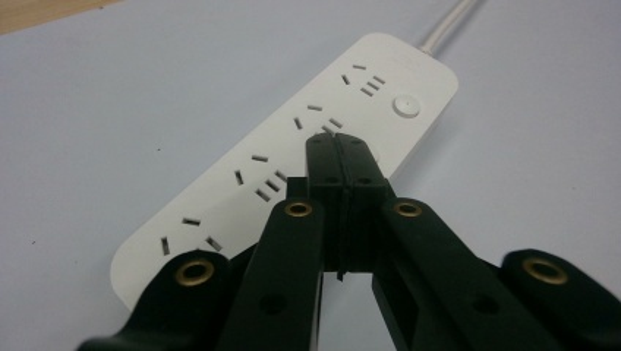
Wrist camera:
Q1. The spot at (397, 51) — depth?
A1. 0.20 metres

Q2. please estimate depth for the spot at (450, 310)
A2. 0.05 metres

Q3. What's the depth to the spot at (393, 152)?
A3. 0.16 metres

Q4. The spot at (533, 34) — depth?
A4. 0.27 metres

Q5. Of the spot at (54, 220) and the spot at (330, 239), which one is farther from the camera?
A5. the spot at (54, 220)

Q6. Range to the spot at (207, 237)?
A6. 0.13 metres

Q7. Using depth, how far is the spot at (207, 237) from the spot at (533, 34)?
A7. 0.31 metres

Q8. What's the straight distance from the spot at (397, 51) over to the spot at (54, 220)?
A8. 0.21 metres

